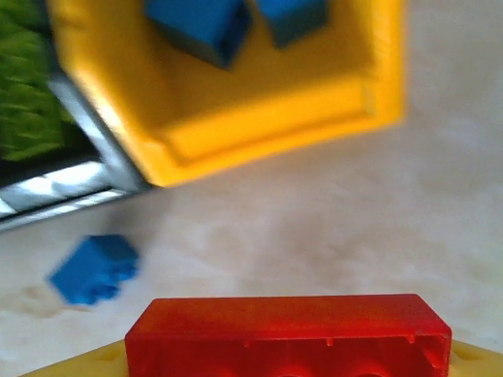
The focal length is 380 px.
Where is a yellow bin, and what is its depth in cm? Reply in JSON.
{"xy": [180, 101], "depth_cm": 21.1}
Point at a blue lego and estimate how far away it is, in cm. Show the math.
Position in the image: (105, 261)
Opposite edges: (67, 302), (125, 241)
Size in pixels = √((125 − 67)² + (302 − 241)²) = 84 px
Actual size ≈ 4.2 cm
Depth = focal length × actual size / size in pixels = 380 × 4.2 / 84 = 19.0 cm
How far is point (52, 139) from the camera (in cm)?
20.0
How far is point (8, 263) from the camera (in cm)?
22.9
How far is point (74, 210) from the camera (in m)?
0.192
